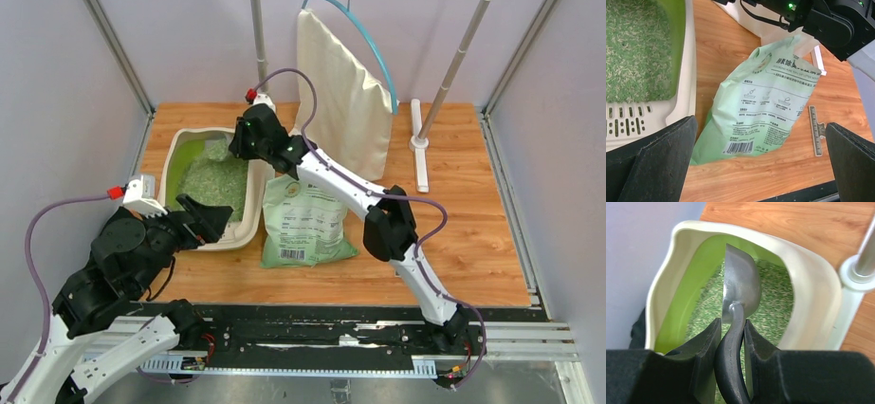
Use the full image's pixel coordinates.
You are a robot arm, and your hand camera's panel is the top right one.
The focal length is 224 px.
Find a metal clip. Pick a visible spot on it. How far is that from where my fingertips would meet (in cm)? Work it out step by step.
Where the fingertips would meet: at (760, 125), depth ~ 14.9 cm
Metal clip: at (816, 130), depth ~ 64.6 cm
Forward = object depth - fingertip depth = 64.6 - 14.9 = 49.7 cm
Right of the fingertips ~ 16.0 cm
Down from the fingertips ~ 7.6 cm
Distance = sqrt(forward**2 + right**2 + down**2) = sqrt(49.7**2 + 16.0**2 + 7.6**2) = 52.8 cm
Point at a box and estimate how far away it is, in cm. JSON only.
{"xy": [684, 101], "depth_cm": 35.1}
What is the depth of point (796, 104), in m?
0.43
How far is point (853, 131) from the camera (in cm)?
76.9
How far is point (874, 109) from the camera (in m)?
0.89
